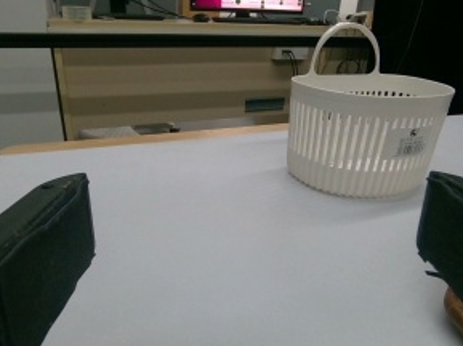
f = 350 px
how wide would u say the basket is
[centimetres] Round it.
14 centimeters
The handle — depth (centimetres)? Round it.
38 centimeters
